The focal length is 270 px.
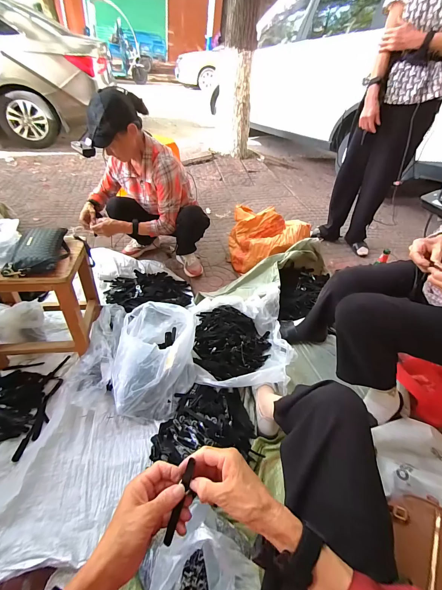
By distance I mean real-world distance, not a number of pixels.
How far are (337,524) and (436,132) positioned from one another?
2418 mm

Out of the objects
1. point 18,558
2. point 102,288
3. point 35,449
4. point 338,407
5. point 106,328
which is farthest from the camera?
point 102,288

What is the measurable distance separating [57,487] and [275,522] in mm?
616

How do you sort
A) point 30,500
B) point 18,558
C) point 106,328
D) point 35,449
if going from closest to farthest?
point 18,558 < point 30,500 < point 35,449 < point 106,328

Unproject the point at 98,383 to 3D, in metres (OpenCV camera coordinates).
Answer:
(-0.365, 0.257, 0.797)

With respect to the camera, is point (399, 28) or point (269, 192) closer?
point (399, 28)

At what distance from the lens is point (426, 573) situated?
543mm

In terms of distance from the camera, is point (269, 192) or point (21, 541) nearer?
point (21, 541)

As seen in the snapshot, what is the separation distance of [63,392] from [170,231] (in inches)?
27.64

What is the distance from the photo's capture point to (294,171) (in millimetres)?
2388

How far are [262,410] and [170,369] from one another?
29.5 centimetres

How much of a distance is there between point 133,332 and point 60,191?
1.559 m

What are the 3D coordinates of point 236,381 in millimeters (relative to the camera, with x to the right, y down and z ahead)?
(46, 263, 854)

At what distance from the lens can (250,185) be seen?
2.036m

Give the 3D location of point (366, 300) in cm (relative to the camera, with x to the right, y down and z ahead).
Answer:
(36.0, 0.8, 67.7)

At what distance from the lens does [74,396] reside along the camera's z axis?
2.595ft

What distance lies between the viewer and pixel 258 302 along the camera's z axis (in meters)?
1.053

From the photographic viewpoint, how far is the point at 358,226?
149.4cm

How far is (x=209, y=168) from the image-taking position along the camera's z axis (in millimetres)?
2196

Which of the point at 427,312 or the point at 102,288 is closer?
the point at 427,312

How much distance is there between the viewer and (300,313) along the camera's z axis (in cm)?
108.2

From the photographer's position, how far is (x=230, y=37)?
1868 millimetres

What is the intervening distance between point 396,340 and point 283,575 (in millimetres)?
554
